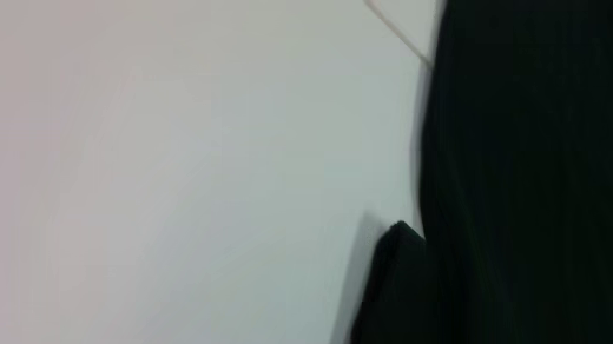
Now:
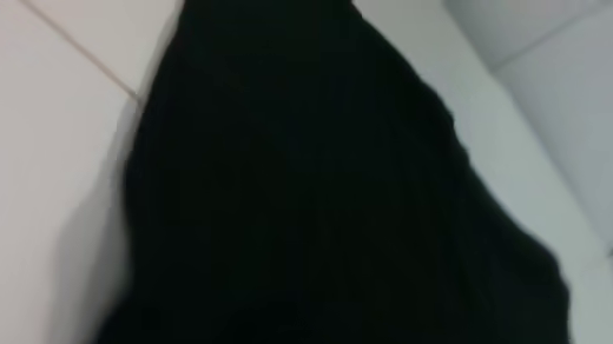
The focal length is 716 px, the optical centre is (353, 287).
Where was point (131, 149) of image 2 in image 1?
[426, 109]
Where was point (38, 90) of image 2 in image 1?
[362, 62]
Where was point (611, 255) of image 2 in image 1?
out of view
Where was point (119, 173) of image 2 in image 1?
[421, 132]
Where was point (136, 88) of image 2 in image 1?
[423, 54]
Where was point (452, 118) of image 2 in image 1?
out of view
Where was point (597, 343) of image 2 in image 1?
out of view
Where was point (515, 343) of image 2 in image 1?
out of view
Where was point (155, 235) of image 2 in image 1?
[453, 185]
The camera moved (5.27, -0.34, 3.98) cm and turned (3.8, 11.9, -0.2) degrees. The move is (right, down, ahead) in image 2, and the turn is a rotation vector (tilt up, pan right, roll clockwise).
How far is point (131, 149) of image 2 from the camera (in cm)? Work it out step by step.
Same point in image 1: (426, 109)
Lens distortion: small
With the camera's turn undone = (426, 109) rotated by (-3.8, -11.9, 0.2) degrees = (277, 159)
Parallax in x = 277 − 131 = 146 px
Pixels from centre = 277 − 353 = -76 px
Depth = (focal length × move right − pixels from centre × move ahead) / parallax = (716 × 5.27 − (-76) × 3.98) / 146 = (3773.32 − (-302.48)) / 146 = 4075.8 / 146 = 27.9 cm
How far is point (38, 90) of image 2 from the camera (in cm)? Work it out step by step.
Same point in image 1: (362, 62)
Lens distortion: small
With the camera's turn undone = (362, 62) rotated by (-3.8, -11.9, 0.2) degrees = (213, 109)
Parallax in x = 213 − 38 = 175 px
Pixels from centre = 213 − 353 = -140 px
Depth = (focal length × move right − pixels from centre × move ahead) / parallax = (716 × 5.27 − (-140) × 3.98) / 175 = (3773.32 − (-557.2)) / 175 = 4330.52 / 175 = 24.7 cm
